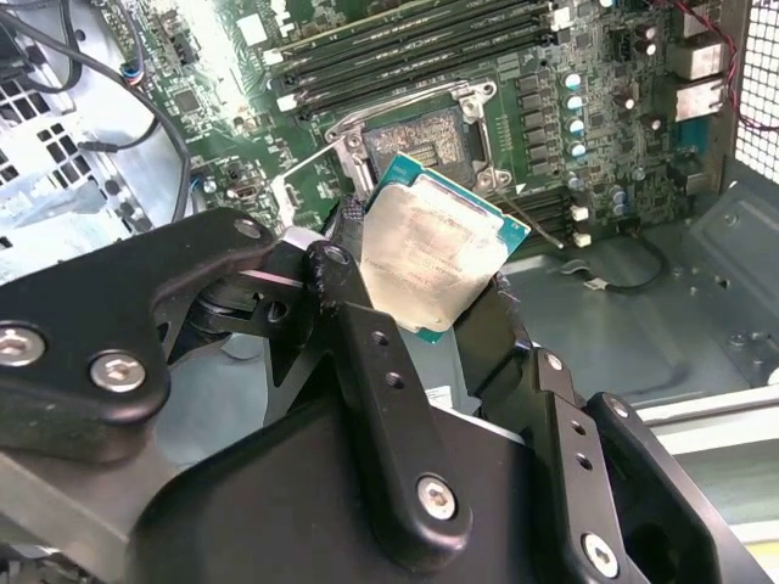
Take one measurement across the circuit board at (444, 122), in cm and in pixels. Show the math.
Real size ≈ 30.7 cm
Opposite edges: (177, 122), (709, 122)
Apparent size = 709 - 177 = 532 px
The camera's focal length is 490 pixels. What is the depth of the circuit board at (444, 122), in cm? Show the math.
Distance = focal length · real size / apparent size = 490 · 30.7 / 532 = 28.3 cm
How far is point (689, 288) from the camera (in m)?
0.27
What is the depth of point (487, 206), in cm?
13.9
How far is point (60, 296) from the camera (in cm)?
6.6
